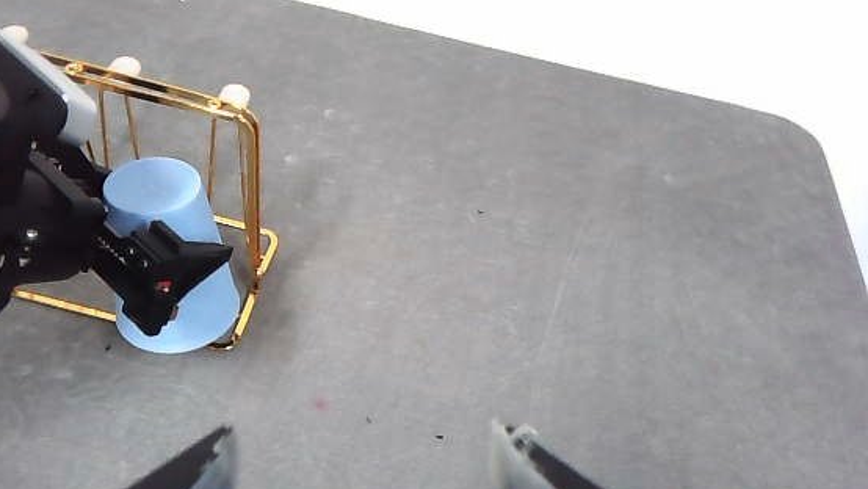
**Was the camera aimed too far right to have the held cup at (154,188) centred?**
Yes.

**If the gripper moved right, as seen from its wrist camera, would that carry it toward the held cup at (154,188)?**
No.

